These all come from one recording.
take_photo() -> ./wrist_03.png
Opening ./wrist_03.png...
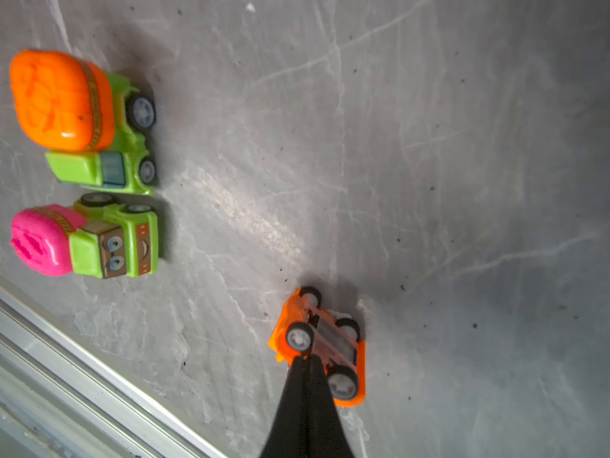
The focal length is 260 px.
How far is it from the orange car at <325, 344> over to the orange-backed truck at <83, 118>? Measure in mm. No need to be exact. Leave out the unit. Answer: 114
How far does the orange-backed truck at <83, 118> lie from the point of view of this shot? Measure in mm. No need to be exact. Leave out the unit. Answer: 85
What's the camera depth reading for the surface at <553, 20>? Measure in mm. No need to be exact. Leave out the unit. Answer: 79
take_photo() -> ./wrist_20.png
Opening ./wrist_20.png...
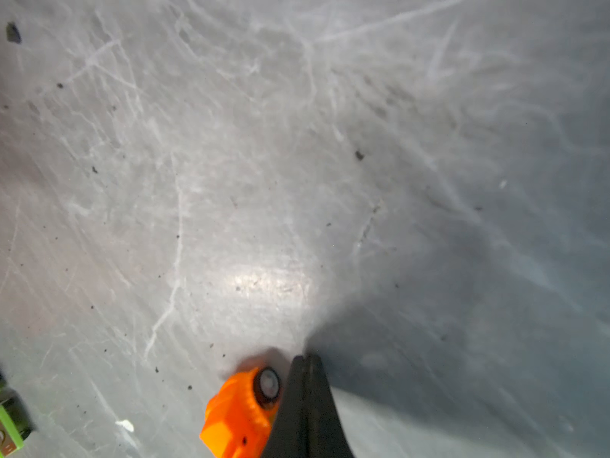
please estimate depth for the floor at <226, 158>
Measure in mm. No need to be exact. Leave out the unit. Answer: 89
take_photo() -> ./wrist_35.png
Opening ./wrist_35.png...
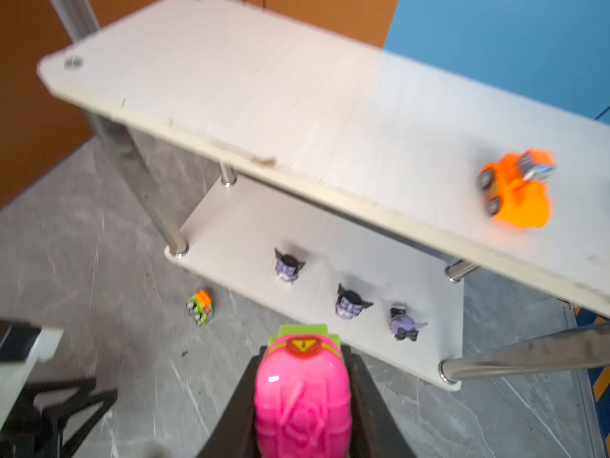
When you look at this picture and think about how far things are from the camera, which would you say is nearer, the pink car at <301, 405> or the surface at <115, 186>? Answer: pink car at <301, 405>
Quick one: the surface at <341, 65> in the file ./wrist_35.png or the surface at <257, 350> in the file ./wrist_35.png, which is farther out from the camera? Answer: surface at <257, 350> in the file ./wrist_35.png
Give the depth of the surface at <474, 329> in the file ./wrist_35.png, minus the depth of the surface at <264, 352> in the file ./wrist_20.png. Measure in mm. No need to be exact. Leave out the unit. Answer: 391
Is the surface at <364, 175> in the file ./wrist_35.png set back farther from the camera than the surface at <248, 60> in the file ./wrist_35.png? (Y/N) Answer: N
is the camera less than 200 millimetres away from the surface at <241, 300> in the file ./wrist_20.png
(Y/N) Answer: Y
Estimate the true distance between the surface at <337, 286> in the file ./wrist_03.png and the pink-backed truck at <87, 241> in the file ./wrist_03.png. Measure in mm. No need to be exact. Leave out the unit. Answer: 107
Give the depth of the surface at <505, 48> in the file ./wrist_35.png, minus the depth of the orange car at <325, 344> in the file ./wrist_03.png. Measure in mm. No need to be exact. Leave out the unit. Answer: 237
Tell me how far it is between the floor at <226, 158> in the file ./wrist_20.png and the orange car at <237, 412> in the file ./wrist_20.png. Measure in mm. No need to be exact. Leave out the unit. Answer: 83
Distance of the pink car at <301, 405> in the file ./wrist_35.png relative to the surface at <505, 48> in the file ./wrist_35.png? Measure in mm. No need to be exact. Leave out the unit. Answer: 472
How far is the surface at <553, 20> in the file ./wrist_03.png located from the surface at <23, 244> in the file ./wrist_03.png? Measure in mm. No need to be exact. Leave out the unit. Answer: 208
